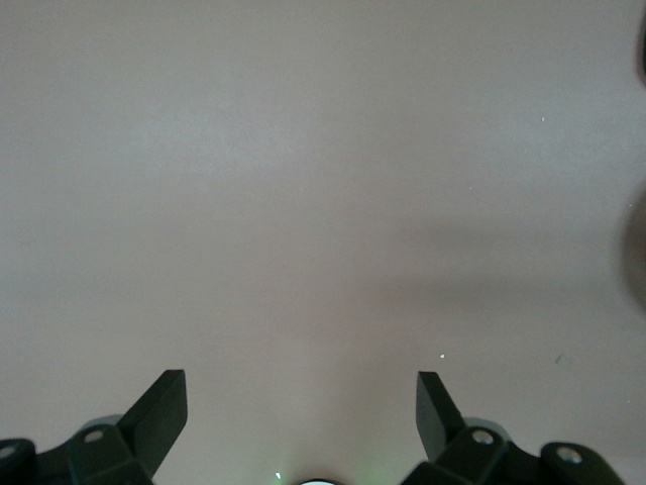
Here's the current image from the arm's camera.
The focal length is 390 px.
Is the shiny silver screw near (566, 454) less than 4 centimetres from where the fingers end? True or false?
false
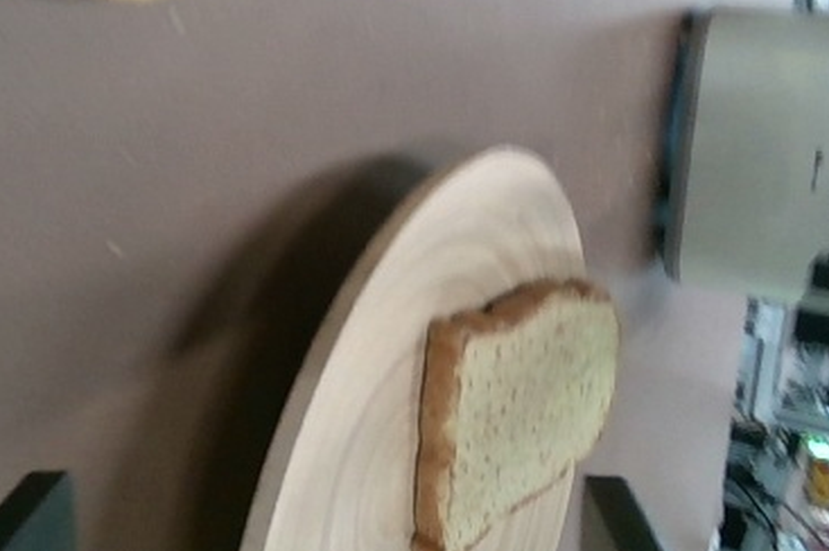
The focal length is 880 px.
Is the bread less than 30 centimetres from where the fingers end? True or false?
true
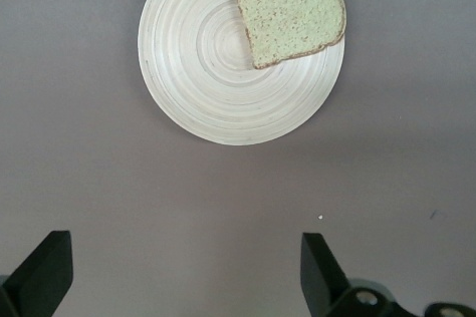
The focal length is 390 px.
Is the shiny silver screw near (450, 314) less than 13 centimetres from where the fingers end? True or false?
true
